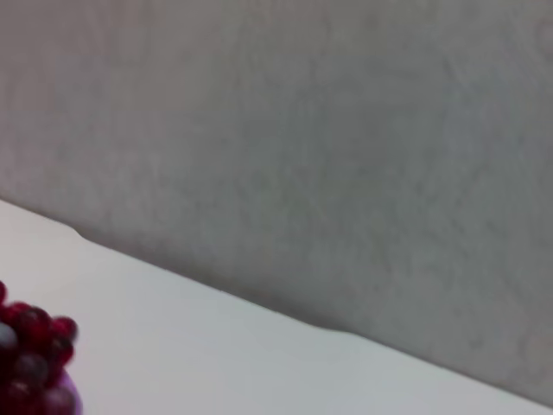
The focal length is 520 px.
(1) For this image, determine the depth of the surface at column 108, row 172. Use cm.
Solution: 70.9
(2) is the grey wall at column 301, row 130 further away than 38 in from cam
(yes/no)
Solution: No
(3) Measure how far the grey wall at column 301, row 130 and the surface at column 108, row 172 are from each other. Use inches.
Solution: 11.0
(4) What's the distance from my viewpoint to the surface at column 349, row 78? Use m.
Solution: 0.580
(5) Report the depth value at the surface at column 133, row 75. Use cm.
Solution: 67.9
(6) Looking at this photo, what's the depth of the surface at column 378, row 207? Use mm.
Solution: 581
